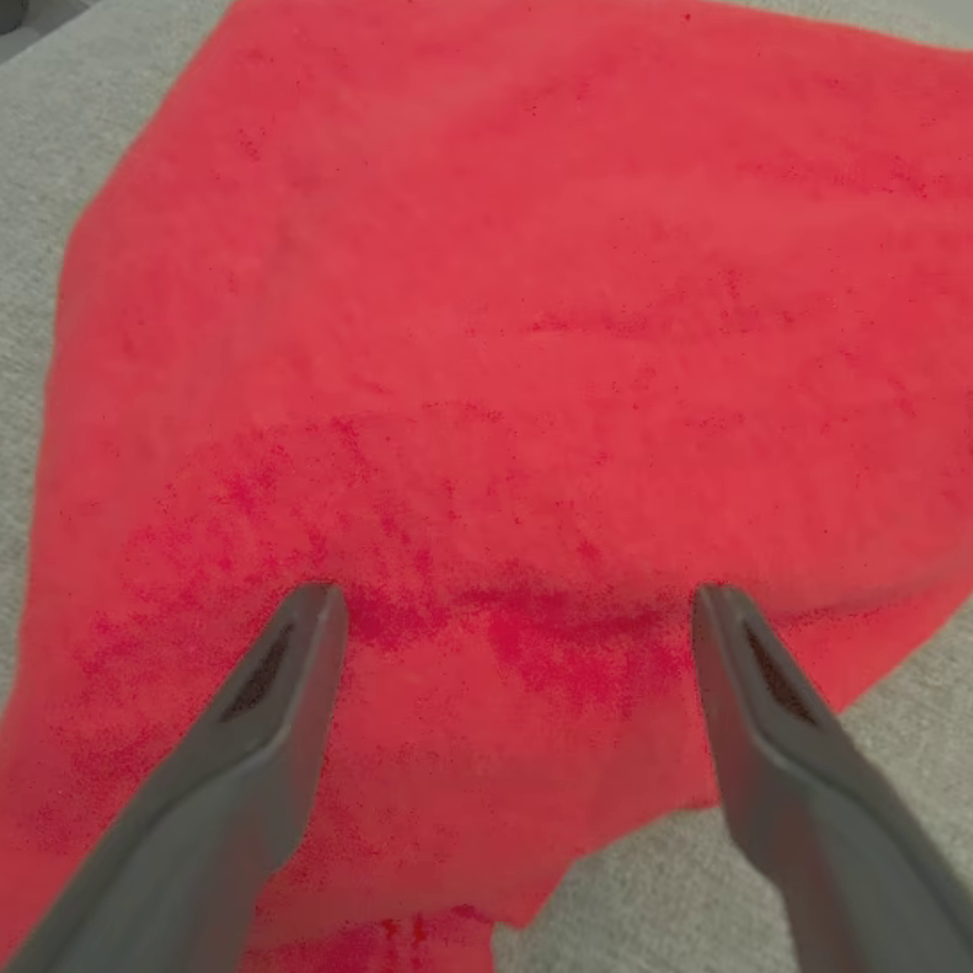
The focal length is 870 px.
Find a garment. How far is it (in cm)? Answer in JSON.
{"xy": [579, 331], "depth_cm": 11.3}
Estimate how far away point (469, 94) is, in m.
0.12
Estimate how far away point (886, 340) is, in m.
0.12
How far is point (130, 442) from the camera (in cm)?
10.6
